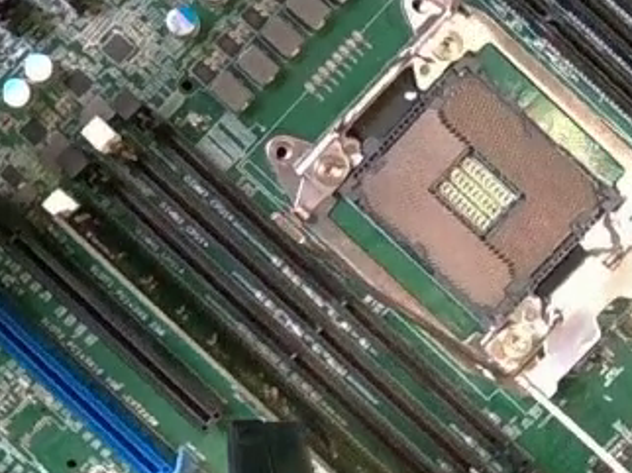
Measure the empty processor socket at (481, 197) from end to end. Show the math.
Physical size ≈ 5.9 cm
Edges: (397, 118), (554, 266)
Size in the image = √((554 − 397)² + (266 − 118)²) = 216 px
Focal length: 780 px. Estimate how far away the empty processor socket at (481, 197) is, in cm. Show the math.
Distance = focal length × physical size ÷ size in the image = 780 × 5.9 ÷ 216 = 21.3 cm
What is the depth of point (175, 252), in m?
0.214
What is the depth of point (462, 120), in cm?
21.3
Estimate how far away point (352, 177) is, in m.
0.212
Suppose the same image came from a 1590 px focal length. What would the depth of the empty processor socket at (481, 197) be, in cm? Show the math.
Distance = focal length × physical size ÷ size in the image = 1590 × 5.9 ÷ 216 = 43.4 cm
